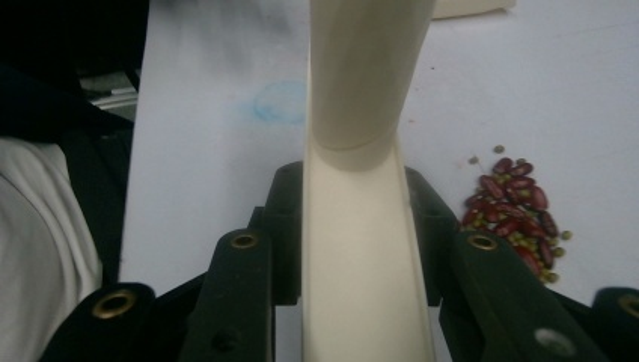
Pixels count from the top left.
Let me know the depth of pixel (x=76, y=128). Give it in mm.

296 mm.

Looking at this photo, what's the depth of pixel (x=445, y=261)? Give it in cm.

7.6 cm.

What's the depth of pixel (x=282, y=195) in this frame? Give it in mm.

89 mm.

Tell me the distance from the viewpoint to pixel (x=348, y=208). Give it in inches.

3.3 in.

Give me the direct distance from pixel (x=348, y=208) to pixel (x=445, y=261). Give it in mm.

26 mm.

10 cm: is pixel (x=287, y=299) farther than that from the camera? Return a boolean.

False

